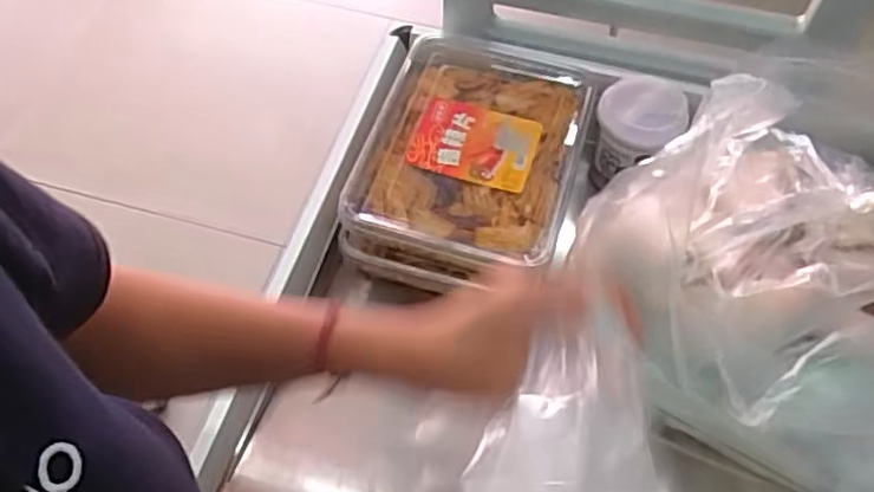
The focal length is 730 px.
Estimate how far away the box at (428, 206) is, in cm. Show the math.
Endpoints: (497, 46), (428, 291)
Real size ≈ 26.5 cm
Apparent size = sqrt((497 - 428)^2 + (291 - 46)^2) = 255 px
Depth = focal length * real size / apparent size = 730 * 26.5 / 255 = 75.9 cm
